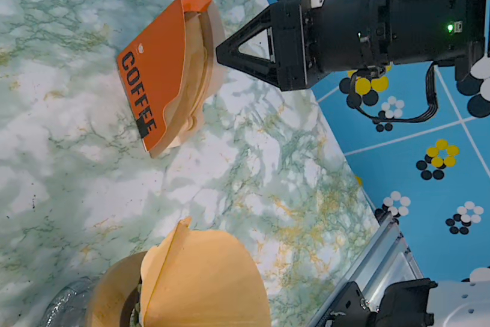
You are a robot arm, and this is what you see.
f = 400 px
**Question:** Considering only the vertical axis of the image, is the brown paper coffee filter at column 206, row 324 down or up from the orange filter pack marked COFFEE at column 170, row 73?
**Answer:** Down

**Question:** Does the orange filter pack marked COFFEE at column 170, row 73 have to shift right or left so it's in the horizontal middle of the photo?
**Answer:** Right

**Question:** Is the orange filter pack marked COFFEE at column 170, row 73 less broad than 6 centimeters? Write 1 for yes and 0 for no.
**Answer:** 0

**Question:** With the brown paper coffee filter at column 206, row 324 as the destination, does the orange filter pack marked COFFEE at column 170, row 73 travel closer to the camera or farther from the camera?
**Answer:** Closer

